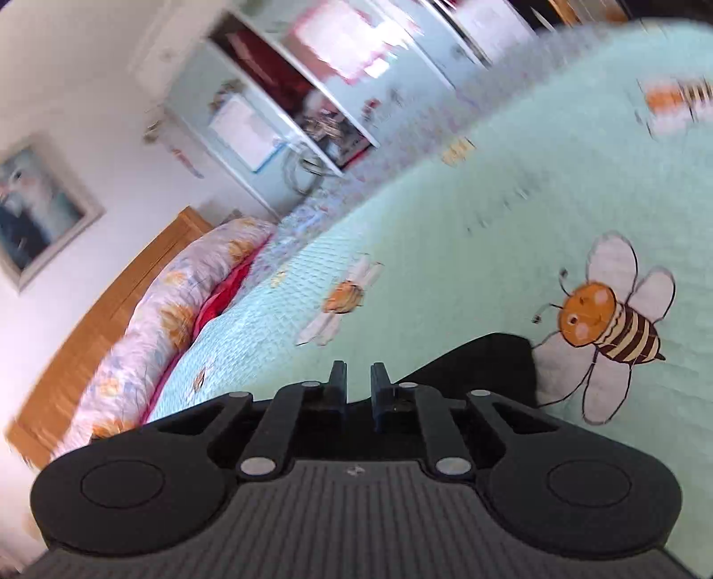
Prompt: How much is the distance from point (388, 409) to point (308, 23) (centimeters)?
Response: Best guess: 241 cm.

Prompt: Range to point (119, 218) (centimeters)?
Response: It's 152 cm away.

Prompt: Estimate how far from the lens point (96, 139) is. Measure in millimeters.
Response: Roughly 1476 mm.

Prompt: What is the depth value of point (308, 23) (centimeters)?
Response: Close to 165 cm.

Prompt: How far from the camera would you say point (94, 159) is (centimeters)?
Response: I'd say 144 cm.

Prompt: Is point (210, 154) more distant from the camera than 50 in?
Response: yes

